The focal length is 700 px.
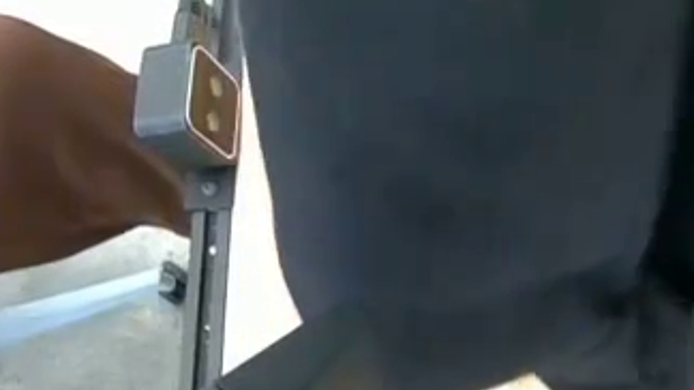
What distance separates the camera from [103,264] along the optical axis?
114.0 centimetres

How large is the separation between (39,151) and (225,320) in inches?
17.09

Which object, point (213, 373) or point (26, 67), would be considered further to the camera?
point (26, 67)

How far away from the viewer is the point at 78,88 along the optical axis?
2.336 ft

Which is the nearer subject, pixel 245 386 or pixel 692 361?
pixel 245 386

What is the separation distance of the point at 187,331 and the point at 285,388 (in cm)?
27.9

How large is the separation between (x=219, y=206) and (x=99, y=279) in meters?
0.846

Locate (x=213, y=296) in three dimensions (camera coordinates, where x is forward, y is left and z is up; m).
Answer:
(0.345, 0.062, -0.049)

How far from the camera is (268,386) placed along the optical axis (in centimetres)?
7.5

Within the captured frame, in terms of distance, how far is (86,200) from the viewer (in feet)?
2.530

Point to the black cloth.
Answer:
(641, 144)

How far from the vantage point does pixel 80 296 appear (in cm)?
102.4

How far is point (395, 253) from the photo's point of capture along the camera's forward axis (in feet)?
0.399

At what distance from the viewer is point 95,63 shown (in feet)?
2.433

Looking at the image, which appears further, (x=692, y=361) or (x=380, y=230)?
(x=380, y=230)

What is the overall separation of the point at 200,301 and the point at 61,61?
1.429 feet

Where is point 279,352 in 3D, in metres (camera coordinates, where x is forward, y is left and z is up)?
(0.085, 0.008, -0.019)

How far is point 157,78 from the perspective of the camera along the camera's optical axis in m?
0.327
